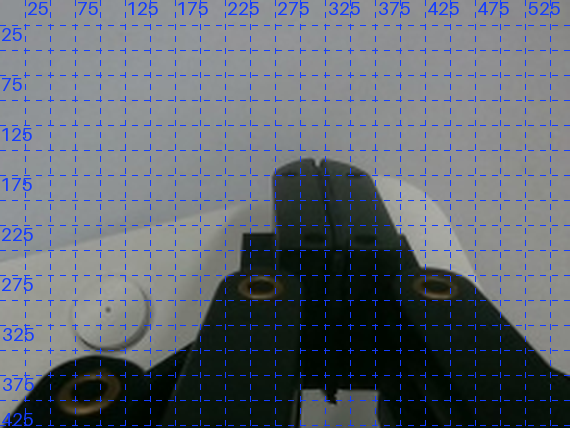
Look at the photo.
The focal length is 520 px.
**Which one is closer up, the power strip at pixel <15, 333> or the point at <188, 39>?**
The power strip at pixel <15, 333>.

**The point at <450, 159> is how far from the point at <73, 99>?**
4.6 inches.

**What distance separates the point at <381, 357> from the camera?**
3.2 inches.

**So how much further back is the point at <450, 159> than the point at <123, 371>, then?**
3.8 inches.

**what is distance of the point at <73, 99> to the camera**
6.4 inches.

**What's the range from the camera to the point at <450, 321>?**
2.7 inches.

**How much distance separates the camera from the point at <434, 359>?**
2.4 inches.

